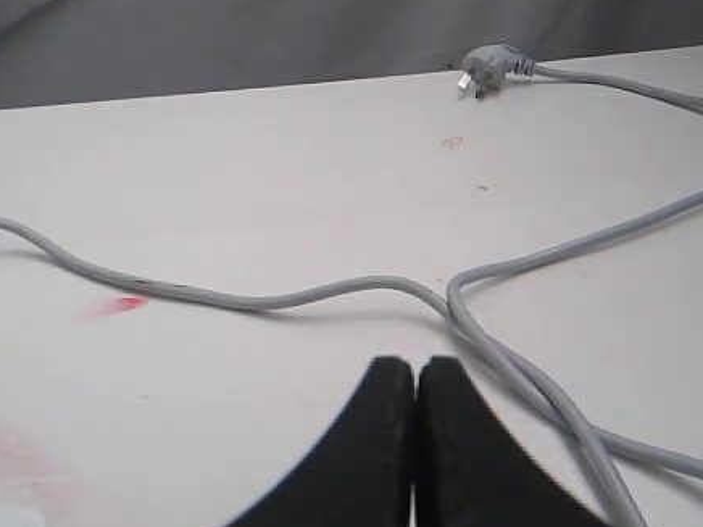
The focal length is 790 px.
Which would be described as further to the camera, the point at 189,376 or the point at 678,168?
the point at 678,168

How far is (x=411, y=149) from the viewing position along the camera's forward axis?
0.559 metres

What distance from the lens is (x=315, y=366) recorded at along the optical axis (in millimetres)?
381

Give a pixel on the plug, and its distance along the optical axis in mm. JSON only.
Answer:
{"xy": [490, 71], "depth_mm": 613}

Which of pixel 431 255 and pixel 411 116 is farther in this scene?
pixel 411 116

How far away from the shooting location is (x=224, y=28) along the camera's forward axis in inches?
36.65

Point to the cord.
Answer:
(569,427)

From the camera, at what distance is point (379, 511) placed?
0.244 ft

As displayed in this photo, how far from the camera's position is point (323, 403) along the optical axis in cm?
36.1

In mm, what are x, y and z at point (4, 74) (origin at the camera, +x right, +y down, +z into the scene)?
(-405, -222, 959)

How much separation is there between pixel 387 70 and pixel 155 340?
63.3 cm

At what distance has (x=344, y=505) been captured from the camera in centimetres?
7.6

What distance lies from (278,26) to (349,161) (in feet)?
1.440

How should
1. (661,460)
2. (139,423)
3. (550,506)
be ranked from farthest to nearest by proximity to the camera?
1. (139,423)
2. (661,460)
3. (550,506)

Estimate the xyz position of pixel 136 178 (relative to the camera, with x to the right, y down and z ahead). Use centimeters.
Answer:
(-14.9, -6.0, 56.3)

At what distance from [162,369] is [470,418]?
315 mm

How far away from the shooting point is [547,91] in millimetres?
619

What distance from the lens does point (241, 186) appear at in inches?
21.24

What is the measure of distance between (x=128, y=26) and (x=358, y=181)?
52.7cm
